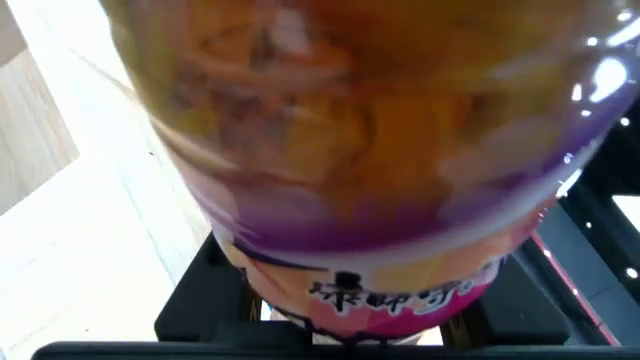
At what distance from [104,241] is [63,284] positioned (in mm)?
38

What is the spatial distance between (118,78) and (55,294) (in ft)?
0.658

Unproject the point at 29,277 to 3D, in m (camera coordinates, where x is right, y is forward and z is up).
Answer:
(-0.189, 0.213, -0.064)

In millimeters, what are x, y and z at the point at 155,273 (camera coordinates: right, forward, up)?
(-113, 226, -65)

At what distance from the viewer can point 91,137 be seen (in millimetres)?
242

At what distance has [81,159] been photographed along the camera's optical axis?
223mm

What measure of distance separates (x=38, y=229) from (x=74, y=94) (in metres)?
0.105

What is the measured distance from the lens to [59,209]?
0.213 meters

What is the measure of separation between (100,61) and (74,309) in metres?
0.213

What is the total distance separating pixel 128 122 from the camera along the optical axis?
0.970 feet

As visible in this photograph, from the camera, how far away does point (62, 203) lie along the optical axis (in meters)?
0.213

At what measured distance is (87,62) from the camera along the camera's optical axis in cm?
28.7

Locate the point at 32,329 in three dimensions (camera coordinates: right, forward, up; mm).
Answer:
(-183, 209, -96)

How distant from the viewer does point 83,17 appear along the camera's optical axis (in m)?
0.280

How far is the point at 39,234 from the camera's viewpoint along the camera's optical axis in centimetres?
21.4

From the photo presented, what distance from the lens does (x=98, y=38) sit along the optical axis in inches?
11.23
